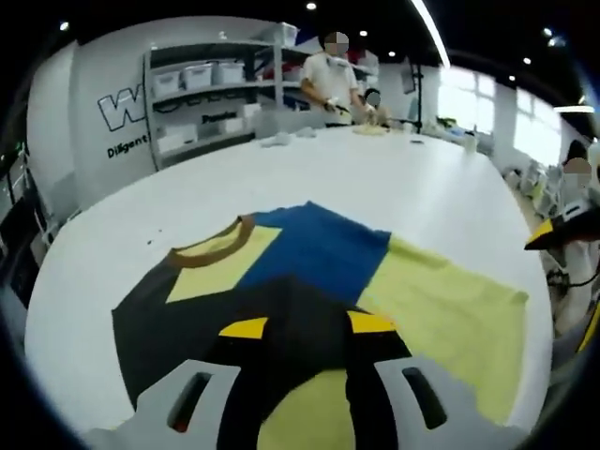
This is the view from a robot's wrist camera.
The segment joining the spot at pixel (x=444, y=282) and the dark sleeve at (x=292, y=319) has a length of 172 millimetres.
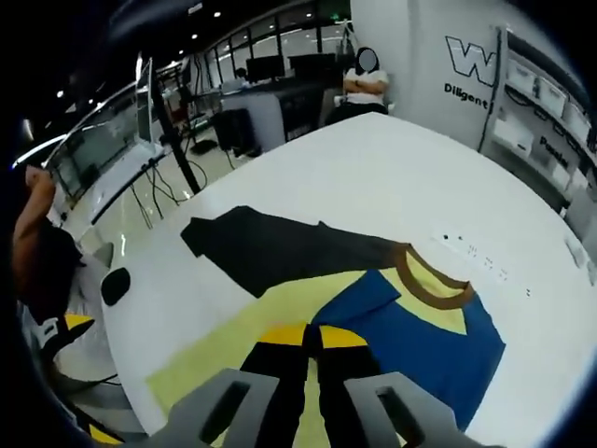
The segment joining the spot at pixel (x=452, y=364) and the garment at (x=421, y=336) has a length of 61 millimetres.
